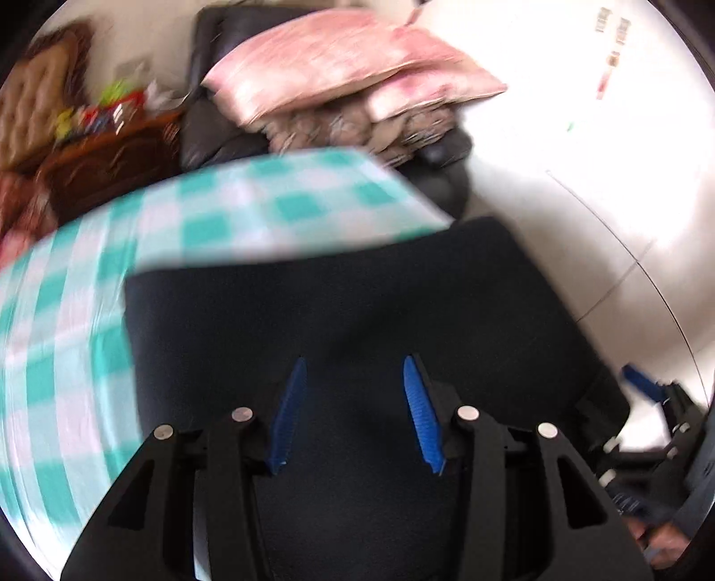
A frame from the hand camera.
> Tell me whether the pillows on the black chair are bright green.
No, they're pink.
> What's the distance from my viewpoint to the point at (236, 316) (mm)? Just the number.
134
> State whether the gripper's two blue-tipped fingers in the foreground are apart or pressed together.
Apart
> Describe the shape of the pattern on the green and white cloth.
The pattern is made up of squares in a checked grid.
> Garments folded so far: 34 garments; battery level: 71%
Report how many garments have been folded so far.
34 garments
